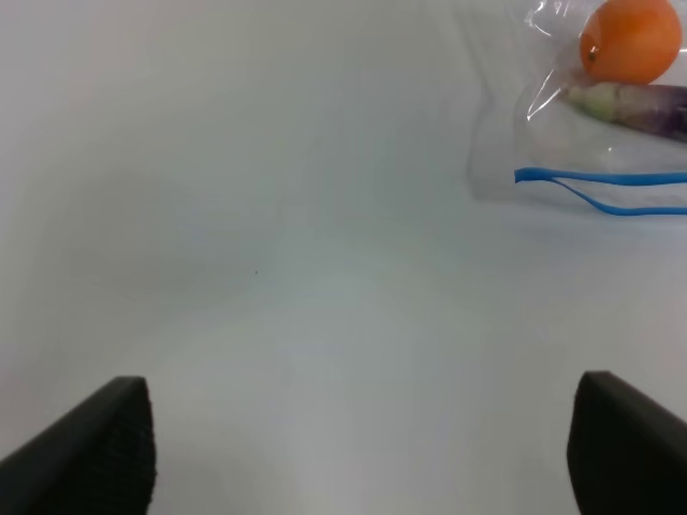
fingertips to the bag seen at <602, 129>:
0.438 m
